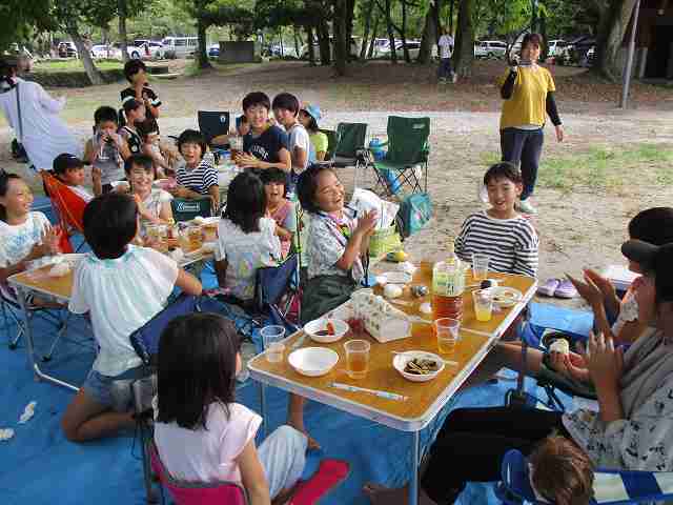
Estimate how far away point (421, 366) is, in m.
2.177
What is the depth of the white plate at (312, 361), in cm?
223.4
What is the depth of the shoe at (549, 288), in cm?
473.0
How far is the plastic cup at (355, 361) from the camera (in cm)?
212.7
